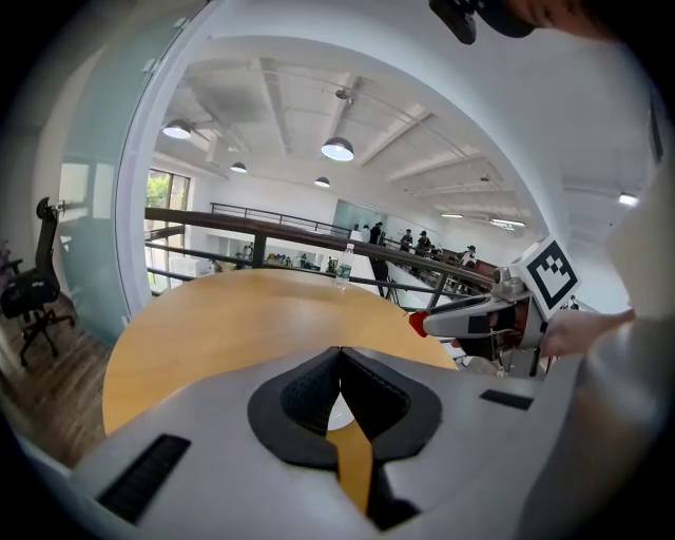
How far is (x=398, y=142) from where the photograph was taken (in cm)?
380.9

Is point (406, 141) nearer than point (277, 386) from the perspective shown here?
No

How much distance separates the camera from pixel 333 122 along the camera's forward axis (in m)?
3.19

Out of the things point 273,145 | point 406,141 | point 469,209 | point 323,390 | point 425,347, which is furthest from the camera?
point 469,209

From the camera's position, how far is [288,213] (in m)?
6.42

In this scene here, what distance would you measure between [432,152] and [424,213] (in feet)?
13.38

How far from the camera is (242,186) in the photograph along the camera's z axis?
5546 mm

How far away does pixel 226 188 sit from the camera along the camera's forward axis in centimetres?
540.2

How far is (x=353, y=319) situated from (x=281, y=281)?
0.38 meters

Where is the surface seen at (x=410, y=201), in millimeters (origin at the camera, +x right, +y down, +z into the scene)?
(3513, -3263, 7029)

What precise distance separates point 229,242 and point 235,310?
6488 millimetres

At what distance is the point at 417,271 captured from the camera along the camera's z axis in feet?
17.20

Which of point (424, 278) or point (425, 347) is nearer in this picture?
point (425, 347)

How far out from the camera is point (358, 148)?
469.5 centimetres

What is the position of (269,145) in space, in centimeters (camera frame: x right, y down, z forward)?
(-255.0, -458.1, 472.7)

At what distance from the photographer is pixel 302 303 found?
0.58 metres

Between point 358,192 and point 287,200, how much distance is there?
10.015 ft

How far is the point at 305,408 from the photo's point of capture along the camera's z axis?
2.68 inches

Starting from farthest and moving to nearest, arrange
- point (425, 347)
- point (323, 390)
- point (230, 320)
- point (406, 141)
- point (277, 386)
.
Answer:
point (406, 141), point (425, 347), point (230, 320), point (323, 390), point (277, 386)

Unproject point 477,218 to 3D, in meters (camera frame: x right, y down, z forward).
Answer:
(6.564, -2.373, 5.950)

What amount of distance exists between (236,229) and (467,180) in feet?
21.58

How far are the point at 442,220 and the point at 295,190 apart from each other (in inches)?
300.77

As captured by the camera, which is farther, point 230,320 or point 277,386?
point 230,320
